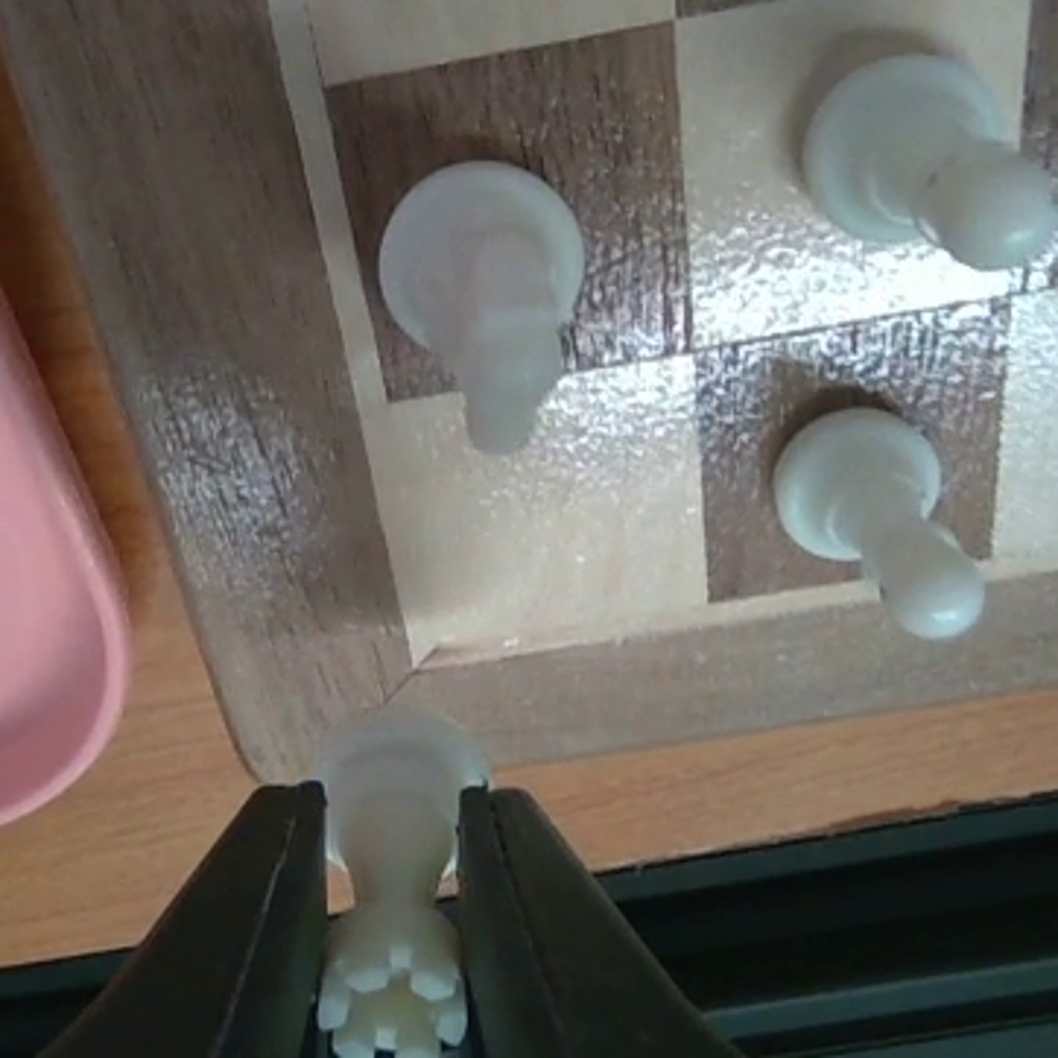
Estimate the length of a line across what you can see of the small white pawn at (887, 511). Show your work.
Real span ≈ 2.3 cm
Opposite edges: (796, 439), (984, 588)
Span in the image = √((984 - 796)² + (588 - 439)²) = 240 px
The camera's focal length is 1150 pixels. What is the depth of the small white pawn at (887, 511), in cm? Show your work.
Depth = focal length × real span / span in the image = 1150 × 2.3 / 240 = 11.0 cm
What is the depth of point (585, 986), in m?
0.060
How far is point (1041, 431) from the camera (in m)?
0.114
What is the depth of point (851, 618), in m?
0.125
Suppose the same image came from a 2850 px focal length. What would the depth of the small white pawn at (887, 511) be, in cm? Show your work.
Depth = focal length × real span / span in the image = 2850 × 2.3 / 240 = 27.3 cm
